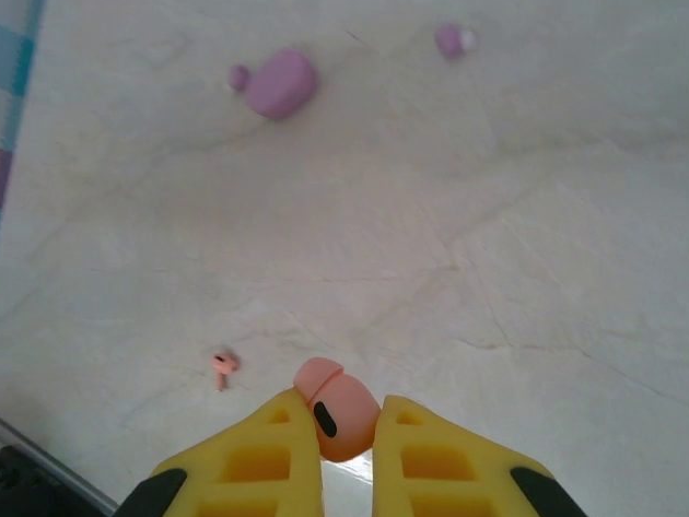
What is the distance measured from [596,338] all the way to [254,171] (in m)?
0.28

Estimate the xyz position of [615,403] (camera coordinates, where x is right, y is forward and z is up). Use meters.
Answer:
(0.147, 0.232, -0.079)

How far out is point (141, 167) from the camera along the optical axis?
44.7cm

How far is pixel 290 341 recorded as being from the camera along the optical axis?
0.34 metres

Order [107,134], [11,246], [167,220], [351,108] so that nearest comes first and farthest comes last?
[351,108] → [167,220] → [107,134] → [11,246]

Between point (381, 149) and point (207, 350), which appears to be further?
point (207, 350)

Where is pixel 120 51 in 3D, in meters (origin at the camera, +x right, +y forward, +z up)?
(-0.258, 0.489, 0.238)

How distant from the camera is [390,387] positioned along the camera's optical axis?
0.959 feet

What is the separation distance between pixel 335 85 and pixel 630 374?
0.28 meters

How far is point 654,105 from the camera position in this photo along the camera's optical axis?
0.24 metres

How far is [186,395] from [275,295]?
0.13 metres

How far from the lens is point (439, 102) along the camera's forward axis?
0.980 ft

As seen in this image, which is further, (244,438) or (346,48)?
(346,48)

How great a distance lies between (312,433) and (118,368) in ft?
1.40

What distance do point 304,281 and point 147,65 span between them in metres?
0.32

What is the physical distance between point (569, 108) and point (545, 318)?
0.417ft

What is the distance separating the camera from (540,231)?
0.26 meters

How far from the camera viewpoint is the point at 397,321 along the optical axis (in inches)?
11.63

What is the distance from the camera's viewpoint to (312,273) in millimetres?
332

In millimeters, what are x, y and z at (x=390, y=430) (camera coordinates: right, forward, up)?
(8, 75, -30)

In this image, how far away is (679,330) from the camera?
0.730ft

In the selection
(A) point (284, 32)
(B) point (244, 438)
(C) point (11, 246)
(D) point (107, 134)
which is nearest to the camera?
(B) point (244, 438)
